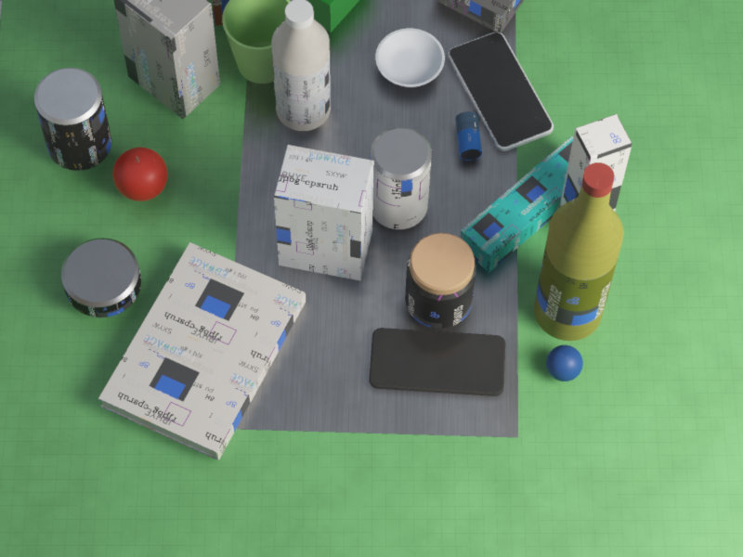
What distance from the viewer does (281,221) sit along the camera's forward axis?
209.0 centimetres

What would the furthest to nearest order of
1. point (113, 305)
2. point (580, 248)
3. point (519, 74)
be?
1. point (519, 74)
2. point (113, 305)
3. point (580, 248)

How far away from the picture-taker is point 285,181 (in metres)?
2.050

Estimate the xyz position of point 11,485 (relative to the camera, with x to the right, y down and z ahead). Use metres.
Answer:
(-0.380, 0.218, 2.068)

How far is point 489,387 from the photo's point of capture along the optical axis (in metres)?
2.114

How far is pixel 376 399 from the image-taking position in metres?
2.115

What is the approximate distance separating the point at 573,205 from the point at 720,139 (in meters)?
0.375

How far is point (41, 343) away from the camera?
2.141 meters

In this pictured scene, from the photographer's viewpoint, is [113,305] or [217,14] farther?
[217,14]

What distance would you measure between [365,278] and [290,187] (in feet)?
0.595

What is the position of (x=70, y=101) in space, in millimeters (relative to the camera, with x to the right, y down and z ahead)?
(-331, -194, 2151)

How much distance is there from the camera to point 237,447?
2089 millimetres

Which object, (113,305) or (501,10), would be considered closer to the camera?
(113,305)

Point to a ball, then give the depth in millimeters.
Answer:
[564,363], 2095 millimeters

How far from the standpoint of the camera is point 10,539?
6.698 ft

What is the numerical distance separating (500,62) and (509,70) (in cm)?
1.5

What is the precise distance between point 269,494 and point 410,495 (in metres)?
0.149

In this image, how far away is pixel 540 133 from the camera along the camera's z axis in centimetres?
225.6
